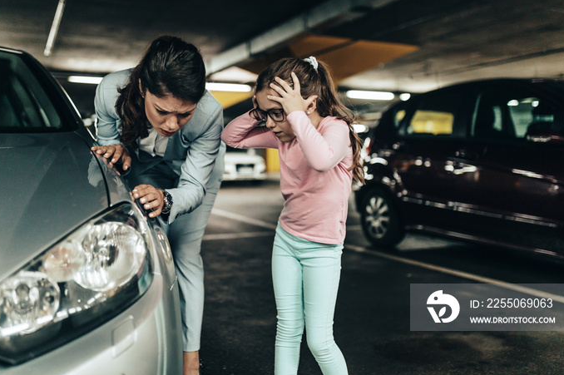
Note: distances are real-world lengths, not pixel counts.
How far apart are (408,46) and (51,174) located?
14258mm

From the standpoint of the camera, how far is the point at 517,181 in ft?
13.2

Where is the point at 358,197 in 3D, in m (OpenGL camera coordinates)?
(0.84, -0.11, -5.69)

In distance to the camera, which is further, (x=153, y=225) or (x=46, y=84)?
(x=46, y=84)

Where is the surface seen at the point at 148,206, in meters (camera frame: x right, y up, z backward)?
(-0.41, -0.06, -1.59)

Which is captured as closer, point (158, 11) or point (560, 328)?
point (560, 328)

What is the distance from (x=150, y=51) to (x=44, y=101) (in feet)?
2.19

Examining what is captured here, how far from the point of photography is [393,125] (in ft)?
17.4

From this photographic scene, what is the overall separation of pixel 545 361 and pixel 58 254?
7.94ft

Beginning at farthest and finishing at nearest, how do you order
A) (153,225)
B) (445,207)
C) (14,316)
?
1. (445,207)
2. (153,225)
3. (14,316)

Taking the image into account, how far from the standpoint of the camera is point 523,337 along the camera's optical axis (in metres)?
2.94

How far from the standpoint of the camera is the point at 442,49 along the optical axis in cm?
1505

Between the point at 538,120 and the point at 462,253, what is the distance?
5.66ft

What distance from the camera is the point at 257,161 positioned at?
598 inches

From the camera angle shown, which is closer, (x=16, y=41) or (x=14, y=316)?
(x=14, y=316)

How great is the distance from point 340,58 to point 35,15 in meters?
7.82

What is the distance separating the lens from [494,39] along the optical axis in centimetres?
1365

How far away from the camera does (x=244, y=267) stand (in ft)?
15.1

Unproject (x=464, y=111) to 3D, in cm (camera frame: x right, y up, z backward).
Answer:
(163, 68, -459)

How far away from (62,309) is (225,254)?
4027mm

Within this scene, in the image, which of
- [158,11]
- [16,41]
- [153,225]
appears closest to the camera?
[153,225]

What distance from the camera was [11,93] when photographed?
2276 mm

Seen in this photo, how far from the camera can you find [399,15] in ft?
38.0
